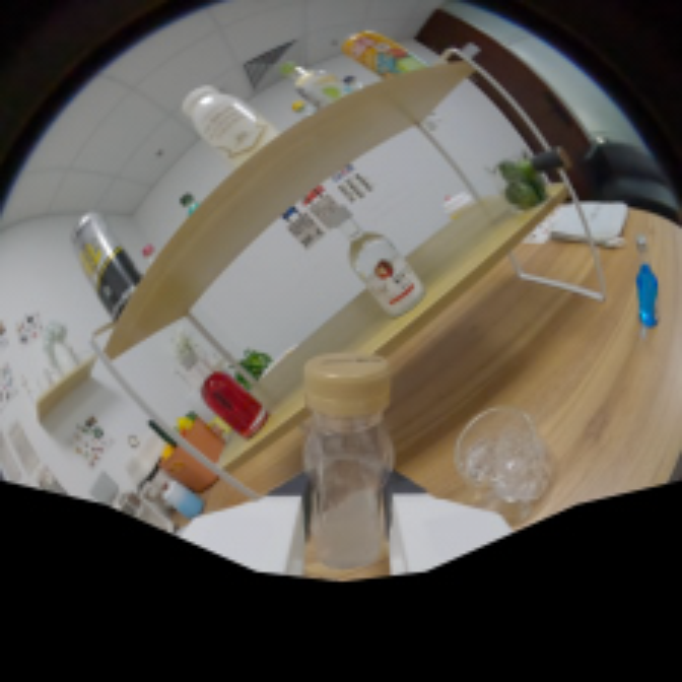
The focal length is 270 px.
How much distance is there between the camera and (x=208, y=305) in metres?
1.97

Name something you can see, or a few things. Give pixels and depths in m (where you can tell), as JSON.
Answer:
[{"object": "red can", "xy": [232, 403], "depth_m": 0.226}, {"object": "white jug", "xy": [226, 120]}, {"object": "tan cap", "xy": [345, 385], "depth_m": 0.087}, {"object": "tall can", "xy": [98, 260]}, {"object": "red-labelled bottle", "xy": [385, 275], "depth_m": 0.196}, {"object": "wooden table", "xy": [610, 388]}]

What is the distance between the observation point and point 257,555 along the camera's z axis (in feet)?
0.17

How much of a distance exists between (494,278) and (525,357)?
249 millimetres

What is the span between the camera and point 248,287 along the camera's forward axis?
6.404 feet

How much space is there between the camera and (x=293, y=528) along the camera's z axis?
72 mm

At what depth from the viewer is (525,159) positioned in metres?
0.15

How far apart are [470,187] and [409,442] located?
394 millimetres

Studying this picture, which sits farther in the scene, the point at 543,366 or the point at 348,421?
the point at 543,366

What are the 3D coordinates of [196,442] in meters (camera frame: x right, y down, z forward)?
(-0.401, 0.278, 0.622)

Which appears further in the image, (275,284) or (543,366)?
(275,284)

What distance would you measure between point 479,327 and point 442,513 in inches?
14.81

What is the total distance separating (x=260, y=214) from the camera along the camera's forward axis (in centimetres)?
26.0

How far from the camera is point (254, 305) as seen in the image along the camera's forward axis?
1998 mm

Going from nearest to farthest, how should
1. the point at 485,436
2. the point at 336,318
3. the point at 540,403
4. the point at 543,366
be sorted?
the point at 485,436 → the point at 540,403 → the point at 543,366 → the point at 336,318

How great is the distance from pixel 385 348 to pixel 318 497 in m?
0.12

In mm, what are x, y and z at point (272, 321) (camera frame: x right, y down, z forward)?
(-541, -171, 2048)

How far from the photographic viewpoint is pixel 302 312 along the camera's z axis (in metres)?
2.04
